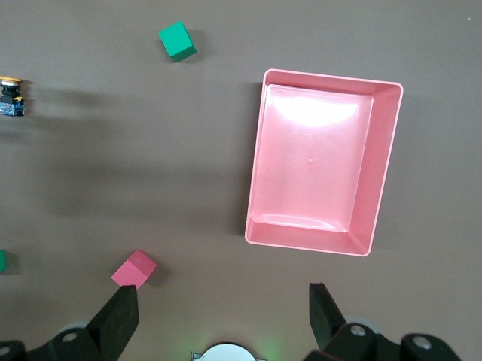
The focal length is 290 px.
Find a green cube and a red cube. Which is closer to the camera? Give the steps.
Green cube: pixel (177, 40), depth ≈ 54.1 cm
Red cube: pixel (134, 270), depth ≈ 62.9 cm
Depths: 54.1 < 62.9
Closer to the camera: green cube
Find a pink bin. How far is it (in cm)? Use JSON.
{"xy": [319, 162], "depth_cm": 62.0}
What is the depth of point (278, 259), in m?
0.669
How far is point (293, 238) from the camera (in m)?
0.591
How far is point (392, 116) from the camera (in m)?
0.518
